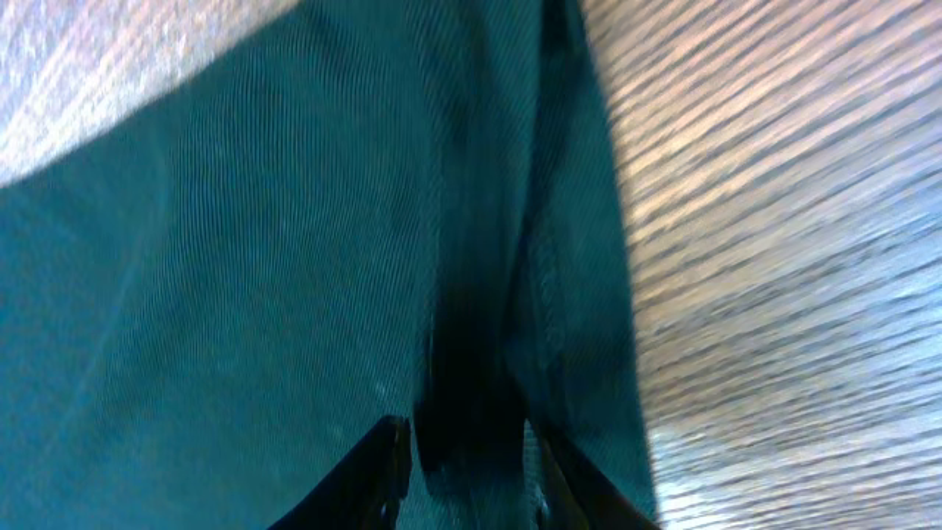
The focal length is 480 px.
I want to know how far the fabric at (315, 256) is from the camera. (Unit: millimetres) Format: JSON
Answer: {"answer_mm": 117}
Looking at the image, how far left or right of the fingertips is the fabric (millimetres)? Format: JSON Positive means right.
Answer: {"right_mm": -37}
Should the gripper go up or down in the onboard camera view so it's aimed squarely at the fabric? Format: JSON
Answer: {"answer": "up"}
